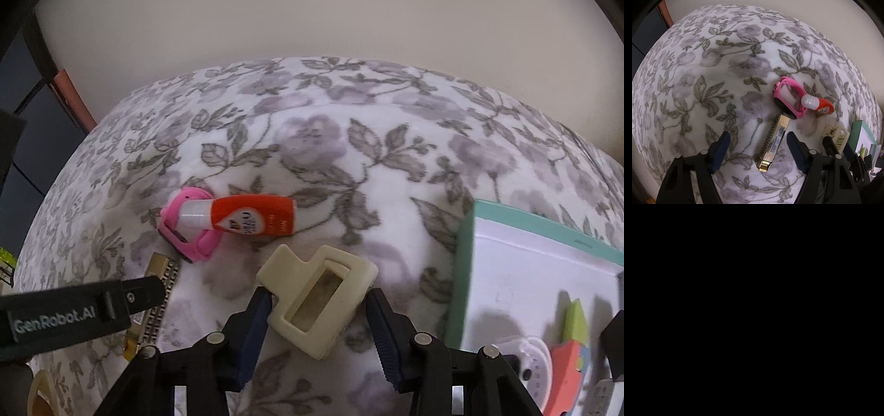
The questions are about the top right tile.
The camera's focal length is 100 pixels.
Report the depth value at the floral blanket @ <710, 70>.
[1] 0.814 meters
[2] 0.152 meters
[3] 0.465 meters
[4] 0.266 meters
[2] 0.152 meters
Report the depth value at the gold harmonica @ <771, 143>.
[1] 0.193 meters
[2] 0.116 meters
[2] 0.116 meters
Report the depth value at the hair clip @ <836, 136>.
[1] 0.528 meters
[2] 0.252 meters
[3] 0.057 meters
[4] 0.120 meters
[4] 0.120 meters
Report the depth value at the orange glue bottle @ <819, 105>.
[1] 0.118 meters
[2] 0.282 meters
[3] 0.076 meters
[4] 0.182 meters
[1] 0.118 meters
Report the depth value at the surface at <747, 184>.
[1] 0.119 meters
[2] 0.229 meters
[1] 0.119 meters
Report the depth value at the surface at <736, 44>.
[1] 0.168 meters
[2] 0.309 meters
[1] 0.168 meters
